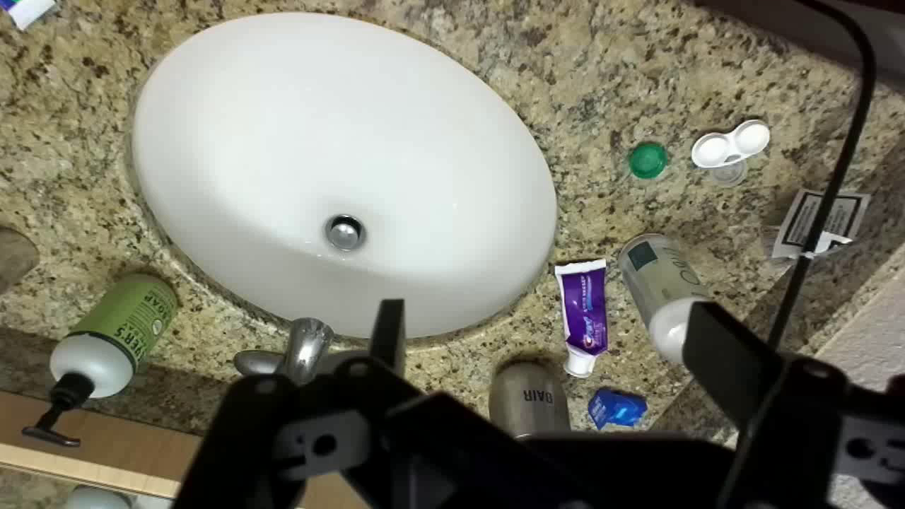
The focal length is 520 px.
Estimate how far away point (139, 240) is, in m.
0.532
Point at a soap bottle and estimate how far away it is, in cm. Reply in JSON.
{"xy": [99, 354], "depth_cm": 45.6}
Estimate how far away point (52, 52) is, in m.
0.431
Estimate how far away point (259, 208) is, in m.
0.511
